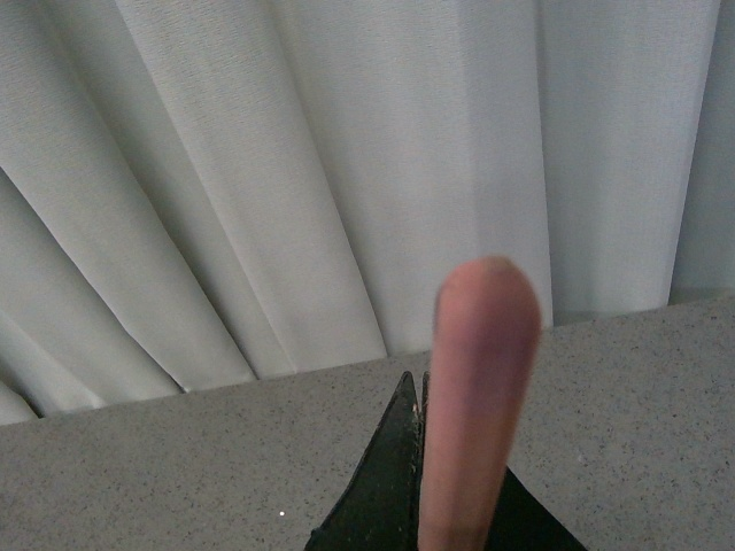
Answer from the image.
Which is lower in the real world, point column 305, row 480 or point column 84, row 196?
Point column 305, row 480 is lower.
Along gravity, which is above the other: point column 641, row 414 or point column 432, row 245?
Point column 432, row 245 is higher.
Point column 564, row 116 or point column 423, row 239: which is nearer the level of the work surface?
It's point column 423, row 239.
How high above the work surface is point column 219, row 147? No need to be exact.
Its height is 25 centimeters.
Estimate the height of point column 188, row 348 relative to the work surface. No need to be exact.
It's 7 centimeters up.
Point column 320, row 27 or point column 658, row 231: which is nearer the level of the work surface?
It's point column 658, row 231.
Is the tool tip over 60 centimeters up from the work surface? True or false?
false
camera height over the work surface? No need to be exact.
The camera is at 34 centimeters.
